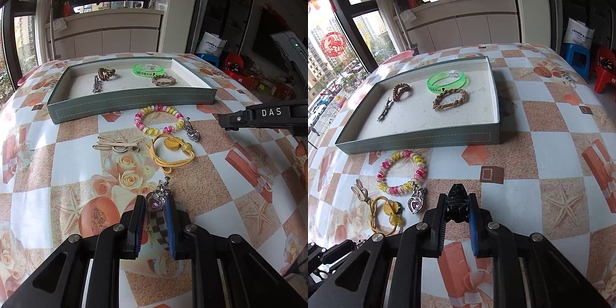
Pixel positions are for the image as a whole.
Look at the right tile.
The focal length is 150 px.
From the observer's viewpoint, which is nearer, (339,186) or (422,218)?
(422,218)

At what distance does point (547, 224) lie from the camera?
0.113 meters

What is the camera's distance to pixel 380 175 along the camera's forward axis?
0.577 ft

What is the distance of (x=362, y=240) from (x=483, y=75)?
0.355m

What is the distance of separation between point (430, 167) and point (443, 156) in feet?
0.066

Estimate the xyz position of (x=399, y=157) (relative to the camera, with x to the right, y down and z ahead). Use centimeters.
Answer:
(-8.7, 0.4, 19.0)

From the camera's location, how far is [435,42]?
3.777 feet

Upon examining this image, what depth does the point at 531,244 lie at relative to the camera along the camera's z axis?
61mm

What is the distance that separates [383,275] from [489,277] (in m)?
0.101

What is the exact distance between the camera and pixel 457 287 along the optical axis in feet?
0.314

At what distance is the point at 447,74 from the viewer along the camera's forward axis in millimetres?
278

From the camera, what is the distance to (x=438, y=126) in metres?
0.205

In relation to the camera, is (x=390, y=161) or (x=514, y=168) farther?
(x=390, y=161)

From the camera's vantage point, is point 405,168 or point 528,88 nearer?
point 405,168

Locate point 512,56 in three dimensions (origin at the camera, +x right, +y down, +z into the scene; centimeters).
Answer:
(13.8, -26.2, 31.0)

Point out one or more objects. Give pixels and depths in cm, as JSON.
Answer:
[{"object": "grey tray", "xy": [417, 139], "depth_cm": 17.6}]

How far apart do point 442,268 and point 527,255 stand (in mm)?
94

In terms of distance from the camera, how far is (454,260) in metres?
0.112
